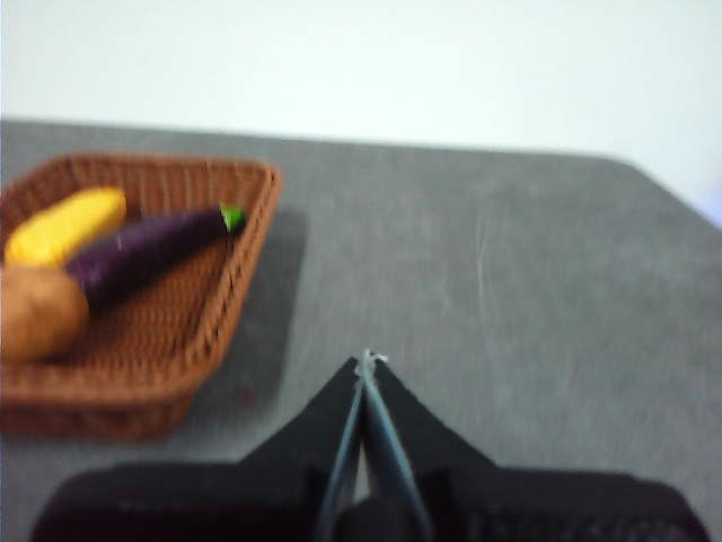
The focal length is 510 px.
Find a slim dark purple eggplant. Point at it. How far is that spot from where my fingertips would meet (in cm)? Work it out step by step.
Where the fingertips would meet: at (369, 367), depth ≈ 13.4 cm
Slim dark purple eggplant: at (124, 260), depth ≈ 32.0 cm
Forward = object depth - fingertip depth = 32.0 - 13.4 = 18.6 cm
Right of the fingertips ≈ -15.3 cm
Down from the fingertips ≈ -3.2 cm
Straight-line distance = √(forward² + right² + down²) = √(18.6² + (-15.3)² + (-3.2)²) = 24.3 cm
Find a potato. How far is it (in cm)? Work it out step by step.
Position in the image: (43, 305)
Edges: (44, 268), (44, 357)
Size in pixels = 357 - 268 = 89 px
True size ≈ 4.7 cm
Depth = focal length × true size / size in pixels = 510 × 4.7 / 89 = 26.9 cm
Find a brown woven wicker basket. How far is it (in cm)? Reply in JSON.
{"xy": [126, 384], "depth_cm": 21.0}
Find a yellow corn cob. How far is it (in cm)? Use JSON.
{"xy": [56, 232], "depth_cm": 33.4}
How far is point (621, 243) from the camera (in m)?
0.502
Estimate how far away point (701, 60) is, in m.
0.676
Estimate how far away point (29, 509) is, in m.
0.224
